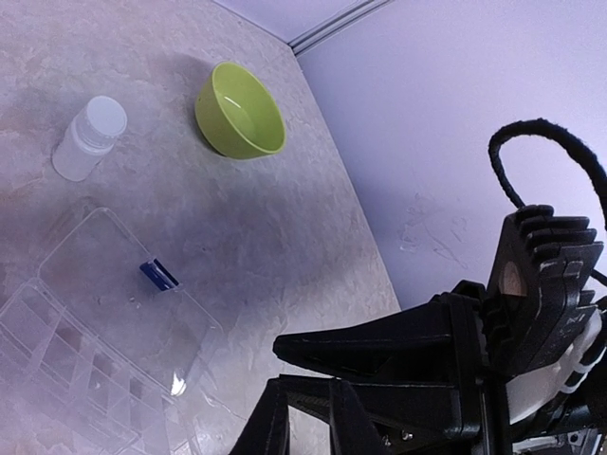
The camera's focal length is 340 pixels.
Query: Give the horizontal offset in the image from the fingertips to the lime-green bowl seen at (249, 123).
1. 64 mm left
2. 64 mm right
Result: 1. 64 mm left
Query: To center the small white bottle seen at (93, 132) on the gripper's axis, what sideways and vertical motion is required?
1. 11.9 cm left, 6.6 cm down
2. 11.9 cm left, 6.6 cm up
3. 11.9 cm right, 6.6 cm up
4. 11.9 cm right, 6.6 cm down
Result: 2. 11.9 cm left, 6.6 cm up
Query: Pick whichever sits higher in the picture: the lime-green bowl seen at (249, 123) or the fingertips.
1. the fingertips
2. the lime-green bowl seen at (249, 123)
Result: 2. the lime-green bowl seen at (249, 123)
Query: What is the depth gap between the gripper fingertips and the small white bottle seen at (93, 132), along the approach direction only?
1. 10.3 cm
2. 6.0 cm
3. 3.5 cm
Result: 1. 10.3 cm
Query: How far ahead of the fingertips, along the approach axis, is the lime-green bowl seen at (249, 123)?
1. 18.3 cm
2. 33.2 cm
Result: 2. 33.2 cm
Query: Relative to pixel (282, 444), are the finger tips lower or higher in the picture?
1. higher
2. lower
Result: 1. higher
